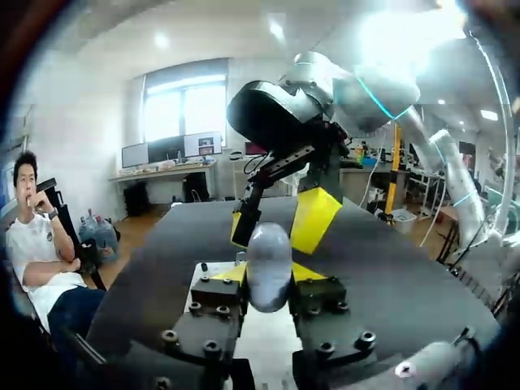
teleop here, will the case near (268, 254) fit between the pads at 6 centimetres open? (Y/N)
Y.

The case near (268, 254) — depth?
0.078 metres.

